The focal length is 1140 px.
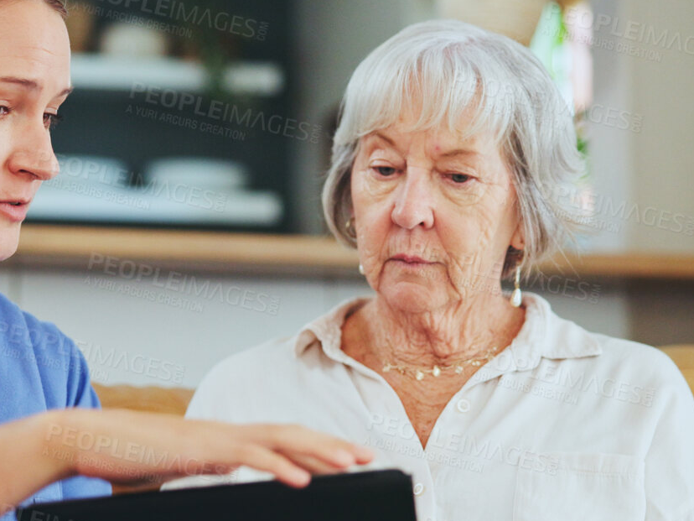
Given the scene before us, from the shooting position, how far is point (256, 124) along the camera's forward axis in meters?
5.04

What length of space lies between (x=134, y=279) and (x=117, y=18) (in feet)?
10.0

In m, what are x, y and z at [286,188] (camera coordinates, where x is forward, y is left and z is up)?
(5.08, 0.27, 0.32)

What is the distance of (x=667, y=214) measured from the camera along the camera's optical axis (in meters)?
2.76

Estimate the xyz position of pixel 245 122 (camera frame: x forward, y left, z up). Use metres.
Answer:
(4.96, 0.44, 0.60)

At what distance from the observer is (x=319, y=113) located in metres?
4.86

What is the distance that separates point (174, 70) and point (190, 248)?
2.88m

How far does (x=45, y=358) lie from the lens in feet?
3.90

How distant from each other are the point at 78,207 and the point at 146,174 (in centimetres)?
45

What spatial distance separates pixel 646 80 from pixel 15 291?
1.56m

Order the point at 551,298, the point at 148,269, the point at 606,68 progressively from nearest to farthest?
the point at 148,269
the point at 551,298
the point at 606,68

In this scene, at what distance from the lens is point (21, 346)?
116 cm

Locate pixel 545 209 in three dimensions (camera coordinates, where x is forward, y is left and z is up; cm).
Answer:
(140, -23, 6)

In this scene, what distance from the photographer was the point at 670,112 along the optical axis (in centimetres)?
277

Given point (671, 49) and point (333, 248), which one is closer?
point (333, 248)

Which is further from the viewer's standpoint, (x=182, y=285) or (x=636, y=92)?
(x=636, y=92)

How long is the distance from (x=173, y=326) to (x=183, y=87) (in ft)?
9.45

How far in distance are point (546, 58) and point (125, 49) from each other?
2064mm

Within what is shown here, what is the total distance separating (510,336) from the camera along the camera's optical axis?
55.5 inches

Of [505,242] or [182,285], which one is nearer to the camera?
[505,242]

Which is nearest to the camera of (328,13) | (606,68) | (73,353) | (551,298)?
(73,353)

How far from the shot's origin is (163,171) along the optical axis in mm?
4781

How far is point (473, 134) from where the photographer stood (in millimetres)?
1325
